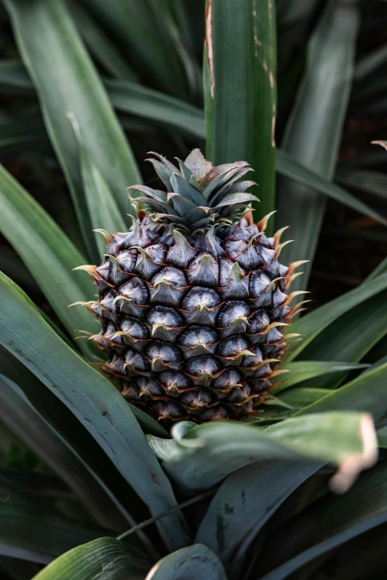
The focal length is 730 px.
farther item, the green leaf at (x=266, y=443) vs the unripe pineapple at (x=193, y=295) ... The unripe pineapple
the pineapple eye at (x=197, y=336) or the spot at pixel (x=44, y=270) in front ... The pineapple eye at (x=197, y=336)
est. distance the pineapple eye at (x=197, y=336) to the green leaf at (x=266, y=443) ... 13.2 centimeters
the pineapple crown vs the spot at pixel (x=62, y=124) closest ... The pineapple crown
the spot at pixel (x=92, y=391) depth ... 39.9 centimeters
